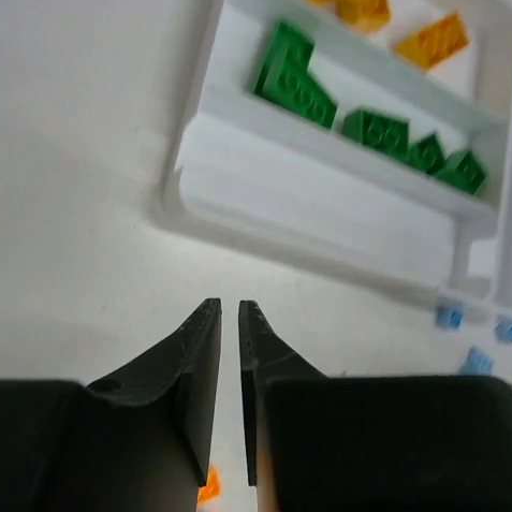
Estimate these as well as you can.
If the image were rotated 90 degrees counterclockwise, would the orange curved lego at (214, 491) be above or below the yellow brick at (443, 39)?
below

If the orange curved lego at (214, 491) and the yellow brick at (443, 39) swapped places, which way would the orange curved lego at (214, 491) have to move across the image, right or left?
right

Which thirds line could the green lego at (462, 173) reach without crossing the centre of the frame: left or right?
right

